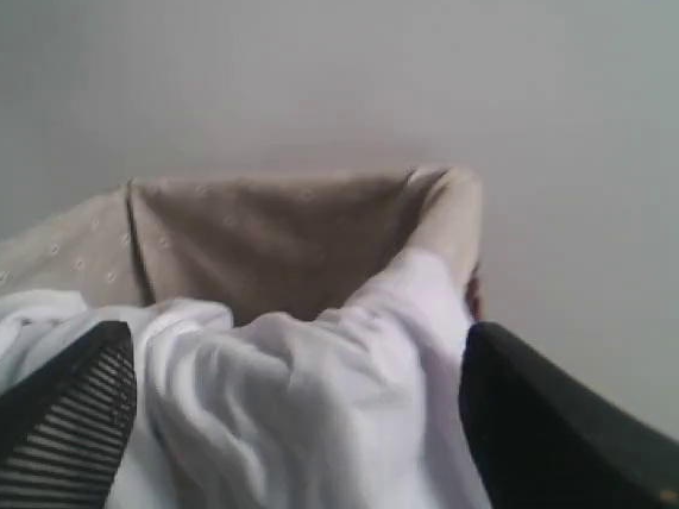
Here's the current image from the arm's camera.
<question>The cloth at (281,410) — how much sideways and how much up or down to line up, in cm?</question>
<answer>0.4 left, 6.1 down</answer>
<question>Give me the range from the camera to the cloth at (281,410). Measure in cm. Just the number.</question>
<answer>19.4</answer>
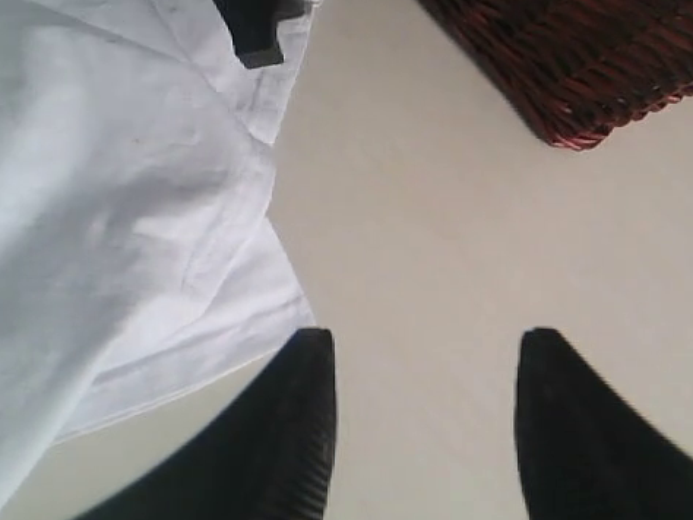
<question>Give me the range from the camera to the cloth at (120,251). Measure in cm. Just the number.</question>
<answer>35.7</answer>
